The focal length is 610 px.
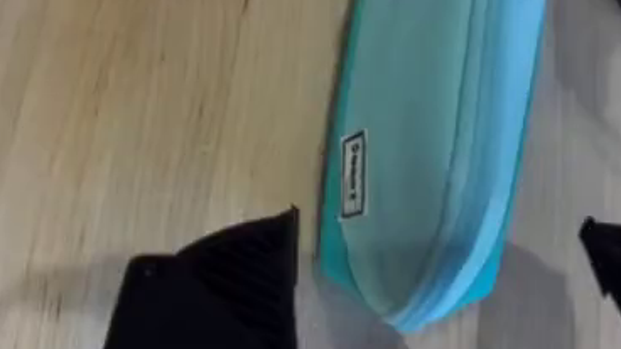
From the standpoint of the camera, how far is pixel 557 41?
1.030 feet

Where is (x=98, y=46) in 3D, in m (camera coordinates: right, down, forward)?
(-0.100, -0.061, 0.292)

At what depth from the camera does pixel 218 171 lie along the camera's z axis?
0.925 ft

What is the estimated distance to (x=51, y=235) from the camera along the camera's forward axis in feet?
0.88

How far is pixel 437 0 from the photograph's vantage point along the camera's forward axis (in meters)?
0.22

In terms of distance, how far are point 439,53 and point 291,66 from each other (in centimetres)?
10.3

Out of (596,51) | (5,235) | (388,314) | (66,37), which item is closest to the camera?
(388,314)

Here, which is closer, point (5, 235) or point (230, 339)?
point (230, 339)

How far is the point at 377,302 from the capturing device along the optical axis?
8.68 inches

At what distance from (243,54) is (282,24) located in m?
0.03

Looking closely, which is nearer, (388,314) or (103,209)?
(388,314)

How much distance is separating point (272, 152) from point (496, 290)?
0.397 ft

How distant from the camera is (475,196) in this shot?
0.19 m

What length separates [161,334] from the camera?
11.9cm

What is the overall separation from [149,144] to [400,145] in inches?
4.91

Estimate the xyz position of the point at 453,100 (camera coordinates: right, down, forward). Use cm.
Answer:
(4.6, -2.4, 20.1)

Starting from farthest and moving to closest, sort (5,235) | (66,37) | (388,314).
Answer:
(66,37) → (5,235) → (388,314)

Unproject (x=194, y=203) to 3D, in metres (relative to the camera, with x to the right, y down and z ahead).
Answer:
(-0.052, 0.013, 0.277)

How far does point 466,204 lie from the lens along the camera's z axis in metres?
0.19

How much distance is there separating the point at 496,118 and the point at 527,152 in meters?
0.11

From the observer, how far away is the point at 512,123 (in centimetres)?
19.9

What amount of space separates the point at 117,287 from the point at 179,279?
0.473ft

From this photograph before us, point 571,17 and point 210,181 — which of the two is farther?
point 571,17
